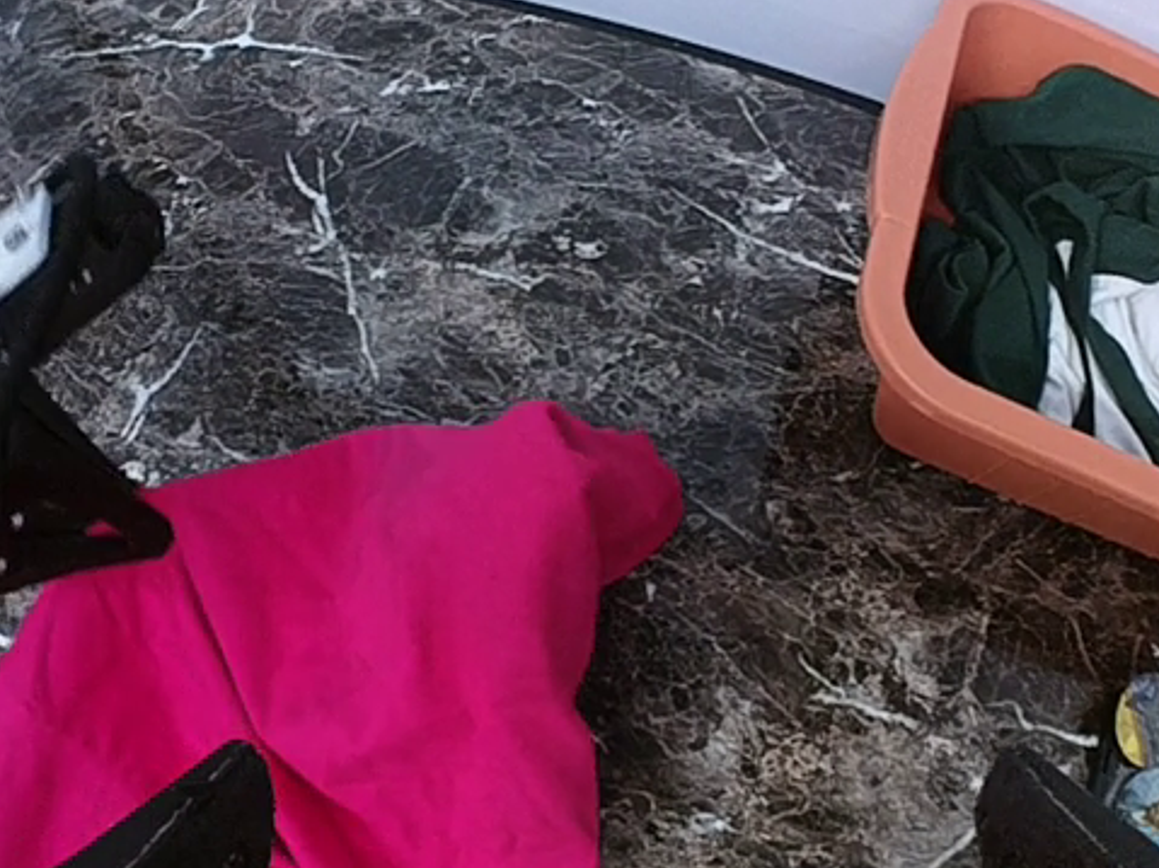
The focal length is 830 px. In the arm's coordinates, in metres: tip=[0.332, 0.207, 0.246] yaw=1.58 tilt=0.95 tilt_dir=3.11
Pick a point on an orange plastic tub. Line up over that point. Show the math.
Orange plastic tub: at (995, 42)
Going straight down, the gripper lands at: (601, 803)
Gap right in the image ≈ 0.210 m
Gap up in the image ≈ 0.357 m
Image right, in the arm's axes = (cos(yaw), sin(yaw)) = (cos(1.58), sin(1.58)) = (-0.009, 1.000)
Image up, in the arm's axes = (-sin(yaw), cos(yaw)) = (-1.000, -0.009)
Move = gap right · image right + gap up · image up = 0.210 · (-0.009, 1.000) + 0.357 · (-1.000, -0.009) = (-0.359, 0.207) m
Target = tip + move = (0.332, 0.207) + (-0.359, 0.207) = (-0.027, 0.414) m
Distance to move = √((-0.359)² + 0.207²) = 0.414 m
Lined up before moving (within 0.02 m)? 0.414 ≥ 0.02, so no
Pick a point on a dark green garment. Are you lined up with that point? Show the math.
Dark green garment: at (1087, 163)
Going straight down, the gripper lands at: (601, 803)
Gap right in the image ≈ 0.266 m
Gap up in the image ≈ 0.303 m
Image right, in the arm's axes = (cos(yaw), sin(yaw)) = (cos(1.58), sin(1.58)) = (-0.009, 1.000)
Image up, in the arm's axes = (-sin(yaw), cos(yaw)) = (-1.000, -0.009)
Move = gap right · image right + gap up · image up = 0.266 · (-0.009, 1.000) + 0.303 · (-1.000, -0.009) = (-0.305, 0.263) m
Target = tip + move = (0.332, 0.207) + (-0.305, 0.263) = (0.027, 0.470) m
Distance to move = √((-0.305)² + 0.263²) = 0.403 m
Lined up (within 0.02 m)? 0.403 ≥ 0.02, so no
